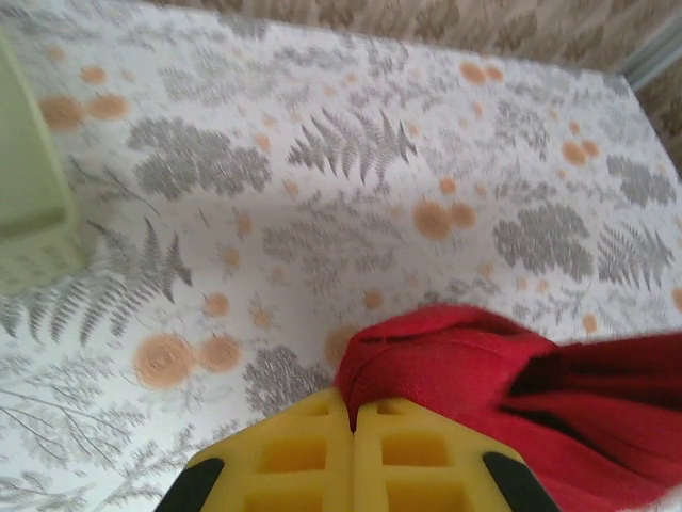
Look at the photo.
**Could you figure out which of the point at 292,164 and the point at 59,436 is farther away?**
The point at 292,164.

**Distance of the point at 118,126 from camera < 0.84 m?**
Yes.

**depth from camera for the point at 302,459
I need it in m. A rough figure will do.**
About 0.07 m.

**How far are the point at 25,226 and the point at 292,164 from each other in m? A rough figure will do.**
About 0.23 m.

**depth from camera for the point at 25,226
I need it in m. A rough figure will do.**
About 0.31 m.

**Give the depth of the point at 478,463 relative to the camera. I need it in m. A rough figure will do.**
About 0.06 m.

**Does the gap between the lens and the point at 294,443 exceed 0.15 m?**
No.

